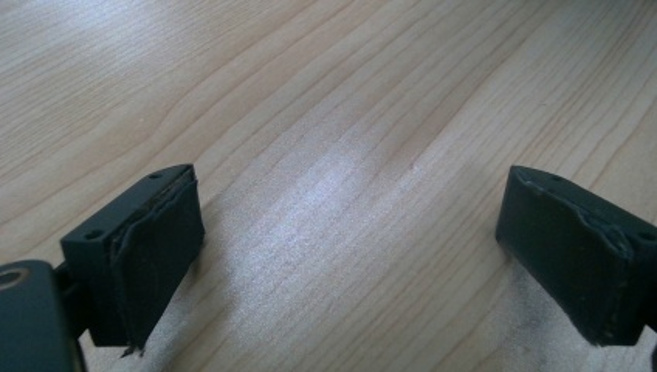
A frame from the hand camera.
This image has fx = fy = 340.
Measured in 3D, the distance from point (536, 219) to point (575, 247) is 1.1 cm.
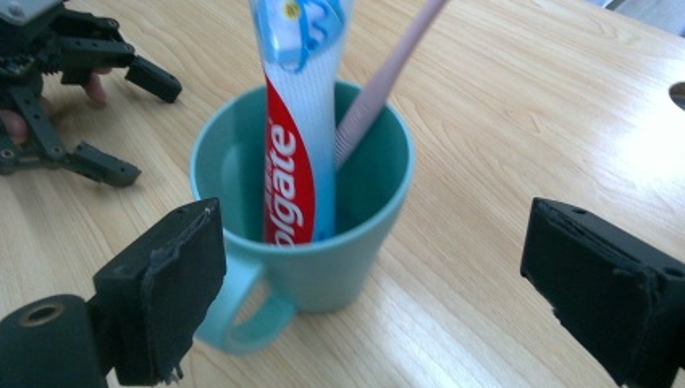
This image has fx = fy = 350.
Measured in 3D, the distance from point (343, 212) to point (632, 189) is 20.6 cm.
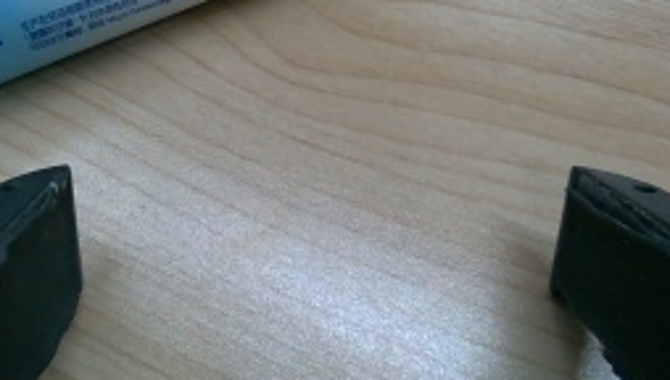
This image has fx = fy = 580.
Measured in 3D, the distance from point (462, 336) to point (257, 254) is 3.9 cm.
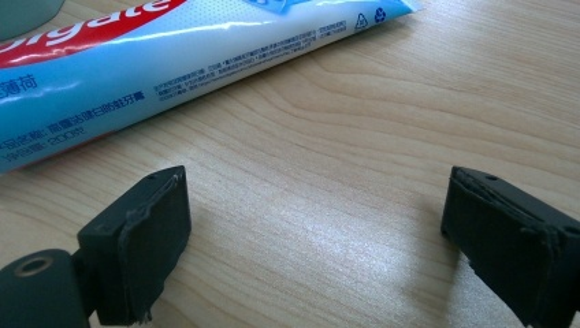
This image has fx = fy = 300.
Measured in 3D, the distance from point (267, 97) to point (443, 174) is 7.7 cm.
